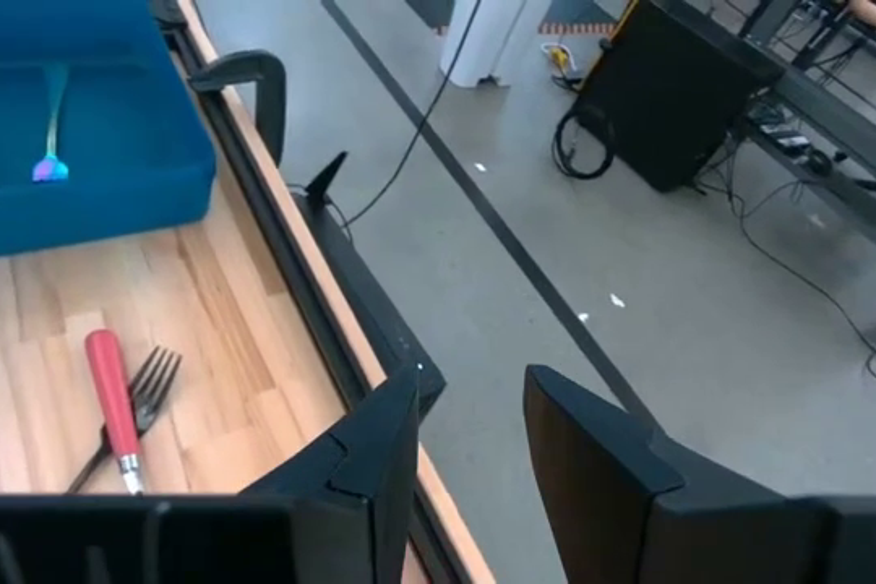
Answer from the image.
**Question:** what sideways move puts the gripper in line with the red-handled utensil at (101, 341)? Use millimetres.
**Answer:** left: 231 mm

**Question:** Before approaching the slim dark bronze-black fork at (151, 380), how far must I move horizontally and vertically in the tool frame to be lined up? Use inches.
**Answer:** left: 7.8 in, then down: 4.9 in

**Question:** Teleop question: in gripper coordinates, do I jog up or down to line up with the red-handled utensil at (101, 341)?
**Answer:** down

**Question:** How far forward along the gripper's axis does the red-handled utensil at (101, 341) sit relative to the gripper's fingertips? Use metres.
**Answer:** 0.223 m

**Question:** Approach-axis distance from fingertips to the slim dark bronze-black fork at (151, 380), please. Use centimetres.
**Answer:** 21.6 cm

